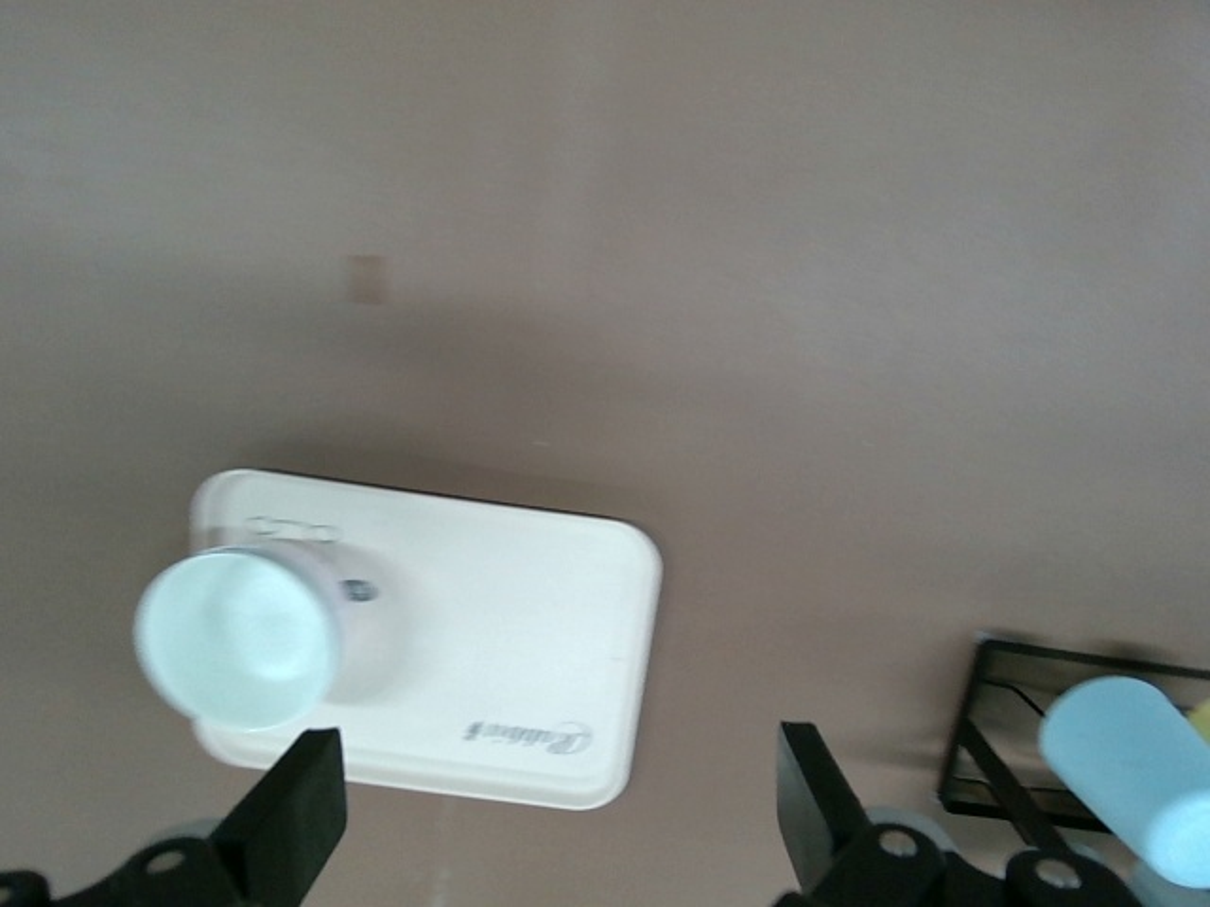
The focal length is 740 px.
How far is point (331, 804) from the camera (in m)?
0.14
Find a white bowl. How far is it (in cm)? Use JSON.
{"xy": [237, 633], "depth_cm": 49.1}
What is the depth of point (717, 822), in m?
0.54
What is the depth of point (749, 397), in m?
0.46
